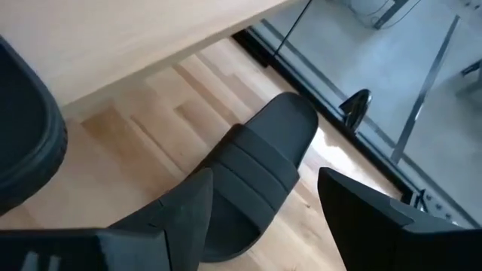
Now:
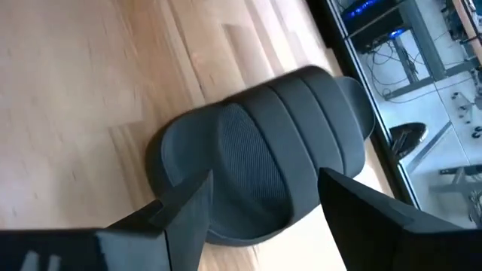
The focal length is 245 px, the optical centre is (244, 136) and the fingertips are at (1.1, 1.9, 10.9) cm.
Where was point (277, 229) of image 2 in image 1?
[255, 238]
